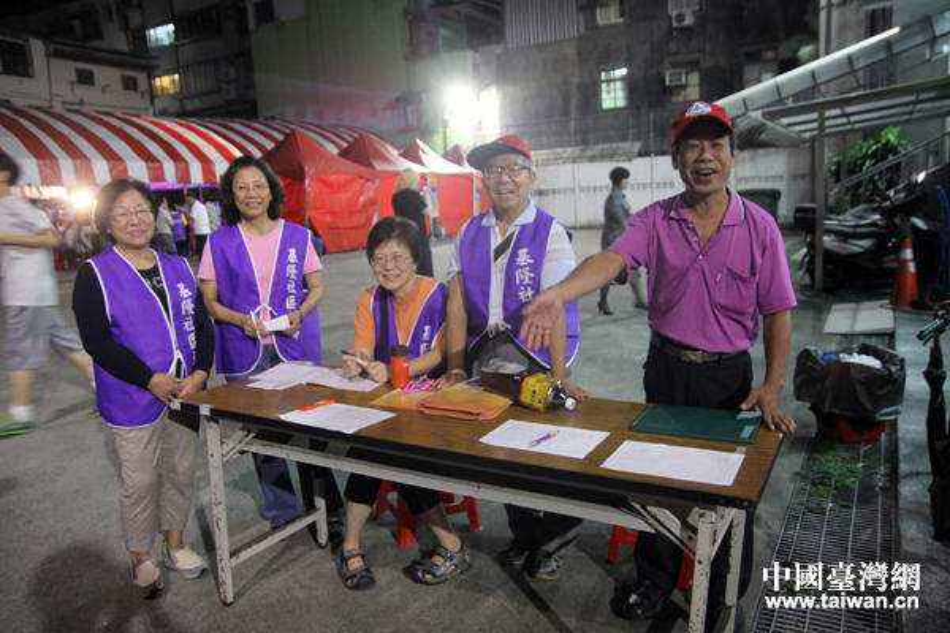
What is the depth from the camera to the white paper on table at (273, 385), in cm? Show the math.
Edge pixels: (247, 384), (295, 386)
Actual size across the line of sight ≈ 21.3 cm
Apparent size = sqrt((295 - 247)^2 + (386 - 384)^2) = 48 px
Focal length ≈ 620 px
Depth = focal length * actual size / apparent size = 620 * 21.3 / 48 = 275.1 cm
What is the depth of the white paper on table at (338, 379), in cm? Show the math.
Edge pixels: (311, 374), (378, 386)
Actual size across the line of sight ≈ 30.5 cm
Apparent size = sqrt((378 - 311)^2 + (386 - 374)^2) = 68 px
Depth = focal length * actual size / apparent size = 620 * 30.5 / 68 = 278.1 cm
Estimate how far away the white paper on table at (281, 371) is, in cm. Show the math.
Edge pixels: (250, 379), (314, 364)
Actual size across the line of sight ≈ 31.2 cm
Apparent size = sqrt((314 - 250)^2 + (379 - 364)^2) = 66 px
Depth = focal length * actual size / apparent size = 620 * 31.2 / 66 = 293.1 cm
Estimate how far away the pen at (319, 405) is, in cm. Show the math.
Edge pixels: (300, 410), (334, 400)
Actual size across the line of sight ≈ 14.2 cm
Apparent size = sqrt((334 - 300)^2 + (410 - 400)^2) = 35 px
Depth = focal length * actual size / apparent size = 620 * 14.2 / 35 = 251.5 cm
